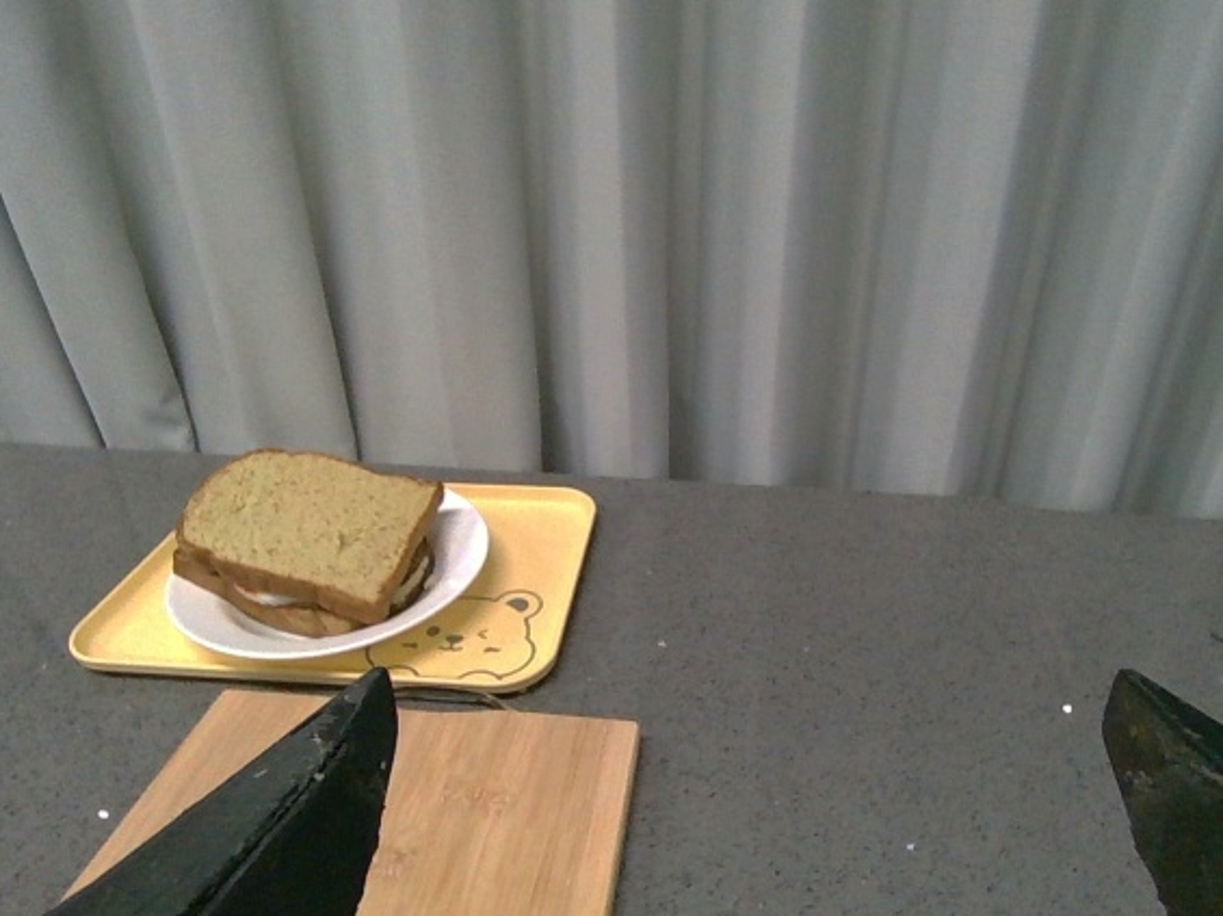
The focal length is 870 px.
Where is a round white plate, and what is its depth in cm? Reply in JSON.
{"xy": [200, 616], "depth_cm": 52.2}
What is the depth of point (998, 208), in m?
0.60
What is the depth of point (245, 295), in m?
0.67
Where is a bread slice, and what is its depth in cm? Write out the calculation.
Position in the image: (310, 540)
Endpoints: (184, 513), (426, 572)
Apparent span = √((426 - 184)² + (572 - 513)²) = 249 px
Real span ≈ 14.7 cm
Distance = focal length × real span / apparent span = 870 × 14.7 / 249 = 51.4 cm
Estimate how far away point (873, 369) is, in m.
0.71
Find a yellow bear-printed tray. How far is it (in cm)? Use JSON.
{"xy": [494, 639], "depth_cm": 54.9}
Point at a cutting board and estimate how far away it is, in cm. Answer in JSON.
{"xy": [483, 908], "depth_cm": 36.0}
